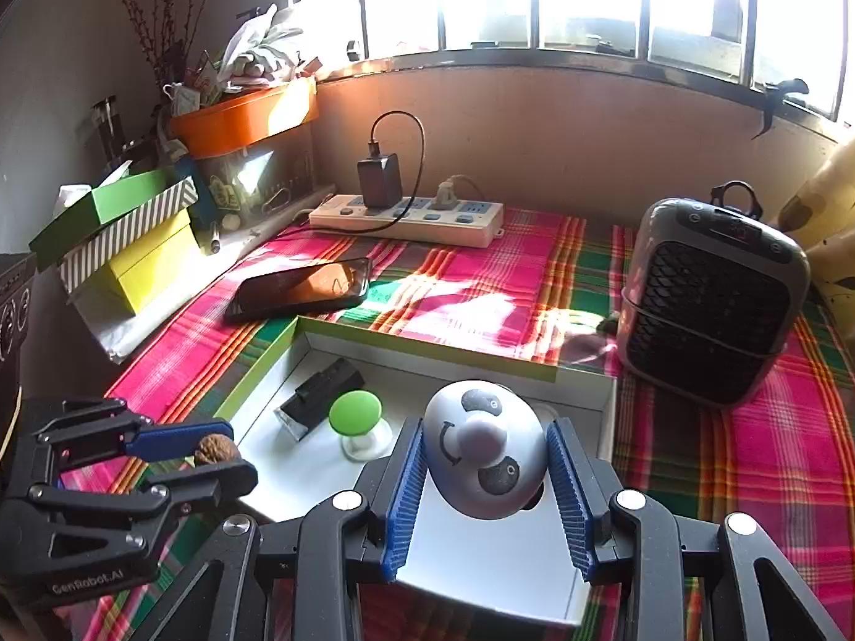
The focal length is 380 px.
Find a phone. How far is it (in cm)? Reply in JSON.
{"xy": [320, 287], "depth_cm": 34.9}
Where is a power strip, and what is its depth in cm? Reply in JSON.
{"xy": [471, 223], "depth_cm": 40.9}
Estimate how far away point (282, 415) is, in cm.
22.3
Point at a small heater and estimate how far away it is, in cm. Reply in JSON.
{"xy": [715, 293], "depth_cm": 19.2}
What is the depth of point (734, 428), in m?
0.23
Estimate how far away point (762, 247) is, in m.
0.17
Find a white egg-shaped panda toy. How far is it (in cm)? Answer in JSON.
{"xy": [485, 440], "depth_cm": 10.2}
